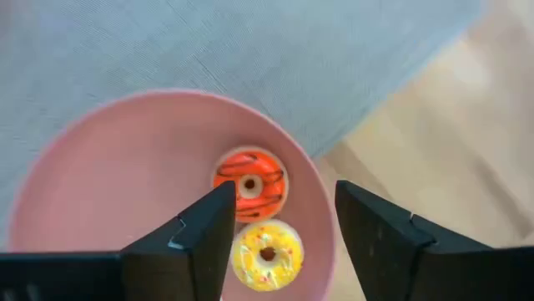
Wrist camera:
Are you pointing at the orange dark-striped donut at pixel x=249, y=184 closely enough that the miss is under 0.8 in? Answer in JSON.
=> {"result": false}
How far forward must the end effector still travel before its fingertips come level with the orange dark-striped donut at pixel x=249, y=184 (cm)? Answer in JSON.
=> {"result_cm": 6.4}
